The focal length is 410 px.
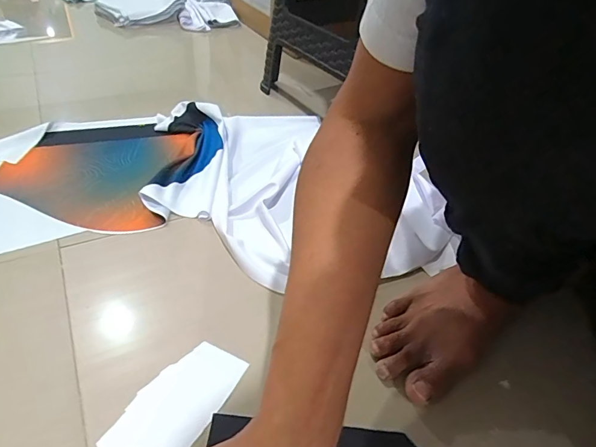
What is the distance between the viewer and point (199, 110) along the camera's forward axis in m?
0.746

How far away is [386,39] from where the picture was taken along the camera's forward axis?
27.6cm

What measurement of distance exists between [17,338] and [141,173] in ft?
0.938

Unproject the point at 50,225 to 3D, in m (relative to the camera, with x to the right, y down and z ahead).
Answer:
(-0.324, 0.003, 0.535)

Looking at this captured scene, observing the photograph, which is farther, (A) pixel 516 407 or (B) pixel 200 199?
(B) pixel 200 199

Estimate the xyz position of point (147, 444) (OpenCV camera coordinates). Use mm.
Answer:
(-129, 190, 352)

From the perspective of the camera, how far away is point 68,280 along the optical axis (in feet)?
1.573

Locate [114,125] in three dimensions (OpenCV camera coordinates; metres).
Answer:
(-0.331, -0.178, 0.740)

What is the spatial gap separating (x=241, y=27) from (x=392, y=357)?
109.9cm

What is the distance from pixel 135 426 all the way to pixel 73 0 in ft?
4.417

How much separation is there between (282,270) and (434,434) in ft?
0.772

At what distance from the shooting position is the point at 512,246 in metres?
0.361

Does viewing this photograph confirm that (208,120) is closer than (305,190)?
No

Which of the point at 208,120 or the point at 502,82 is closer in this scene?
the point at 502,82

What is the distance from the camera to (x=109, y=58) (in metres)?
1.296

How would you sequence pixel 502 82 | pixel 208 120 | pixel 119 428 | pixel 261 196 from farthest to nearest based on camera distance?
1. pixel 208 120
2. pixel 261 196
3. pixel 119 428
4. pixel 502 82

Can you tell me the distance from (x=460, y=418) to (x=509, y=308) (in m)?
0.123

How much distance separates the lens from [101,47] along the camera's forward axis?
3.959 feet

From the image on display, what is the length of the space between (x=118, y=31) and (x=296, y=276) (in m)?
1.148

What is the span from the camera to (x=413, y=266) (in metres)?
0.540

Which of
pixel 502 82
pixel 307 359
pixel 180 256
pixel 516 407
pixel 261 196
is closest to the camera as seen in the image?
pixel 307 359

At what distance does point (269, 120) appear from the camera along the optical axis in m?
0.798

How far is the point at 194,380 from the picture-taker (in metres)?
0.400
